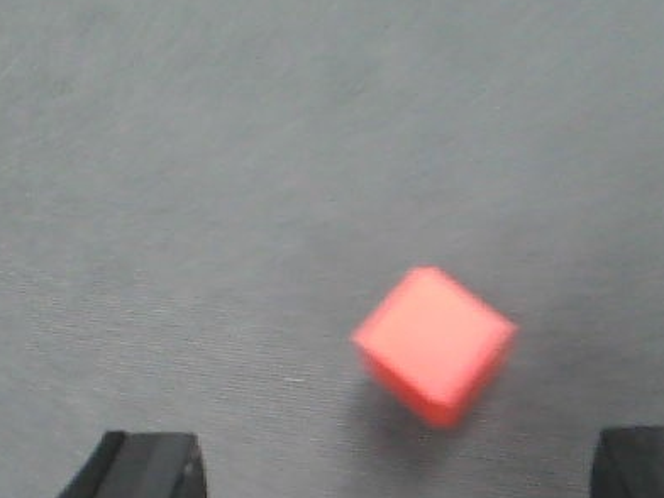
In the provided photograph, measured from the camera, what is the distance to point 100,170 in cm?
33.3

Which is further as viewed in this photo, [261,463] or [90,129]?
[90,129]

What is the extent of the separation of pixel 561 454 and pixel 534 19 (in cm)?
17.8

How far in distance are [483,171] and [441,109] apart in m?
0.032

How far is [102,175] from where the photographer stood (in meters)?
0.332

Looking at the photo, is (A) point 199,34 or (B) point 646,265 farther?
(A) point 199,34

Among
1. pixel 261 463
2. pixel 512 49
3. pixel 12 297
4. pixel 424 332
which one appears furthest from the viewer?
pixel 512 49

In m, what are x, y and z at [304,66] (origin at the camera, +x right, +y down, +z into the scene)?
(-0.011, -0.075, 0.345)

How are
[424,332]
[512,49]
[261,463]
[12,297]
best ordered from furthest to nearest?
[512,49] → [12,297] → [261,463] → [424,332]

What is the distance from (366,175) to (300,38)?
2.76 inches

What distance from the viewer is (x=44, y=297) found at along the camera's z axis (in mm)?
314

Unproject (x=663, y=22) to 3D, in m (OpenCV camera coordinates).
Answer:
(0.136, -0.093, 0.338)

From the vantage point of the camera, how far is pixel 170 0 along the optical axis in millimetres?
363

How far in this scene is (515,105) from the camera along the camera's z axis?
12.96 inches

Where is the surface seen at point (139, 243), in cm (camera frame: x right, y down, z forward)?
(-7.1, -0.2, 31.9)

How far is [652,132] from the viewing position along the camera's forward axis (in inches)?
12.54

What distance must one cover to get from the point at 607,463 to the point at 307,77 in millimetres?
260

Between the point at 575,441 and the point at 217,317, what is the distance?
0.132 m

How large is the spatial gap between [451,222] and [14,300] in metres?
0.162

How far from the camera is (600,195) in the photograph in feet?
1.019

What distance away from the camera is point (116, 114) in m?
0.342

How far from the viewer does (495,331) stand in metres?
0.259

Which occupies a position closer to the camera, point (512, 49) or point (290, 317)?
point (290, 317)
